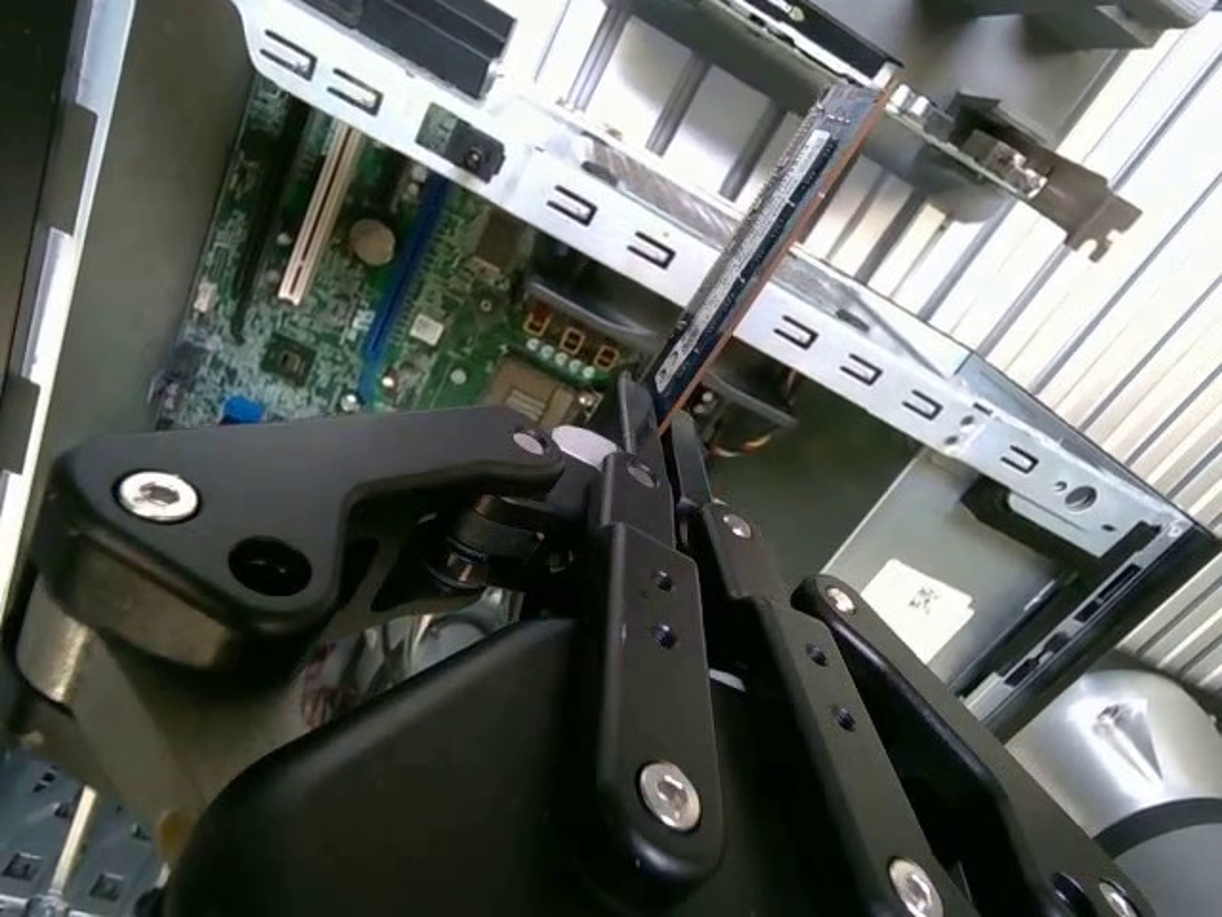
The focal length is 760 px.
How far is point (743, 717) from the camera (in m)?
0.086
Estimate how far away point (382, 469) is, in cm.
8.6
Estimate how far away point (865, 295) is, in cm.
35.7
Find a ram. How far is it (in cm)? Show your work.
Position in the image: (766, 232)
Endpoints: (654, 412), (860, 86)
Size in the image = sqrt((860 - 654)^2 + (412 - 86)^2) = 386 px
True size ≈ 6.7 cm
Depth = focal length * true size / size in the image = 760 * 6.7 / 386 = 13.2 cm
